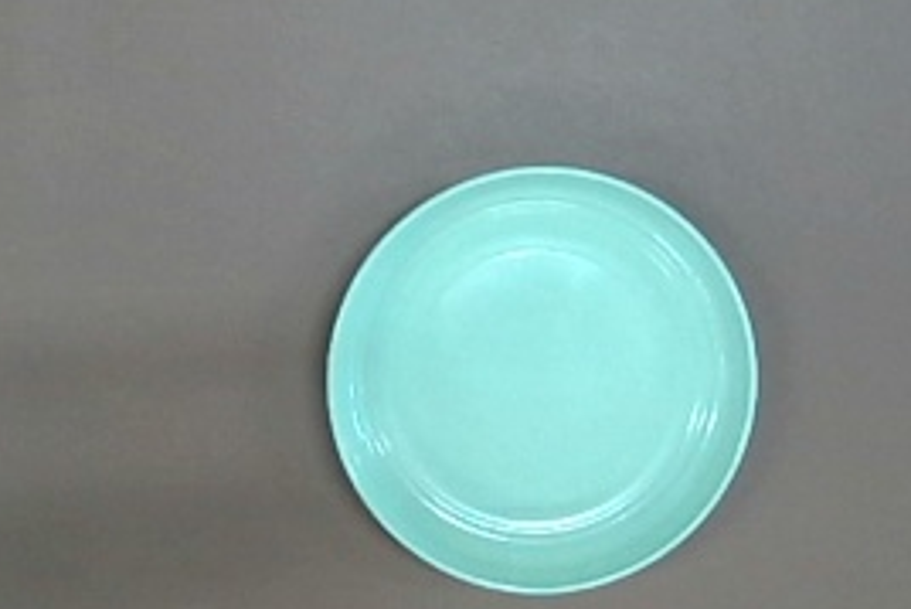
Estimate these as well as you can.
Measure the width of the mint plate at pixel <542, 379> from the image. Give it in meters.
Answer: 0.198 m.
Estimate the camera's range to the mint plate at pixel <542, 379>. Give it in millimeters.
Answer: 620 mm.
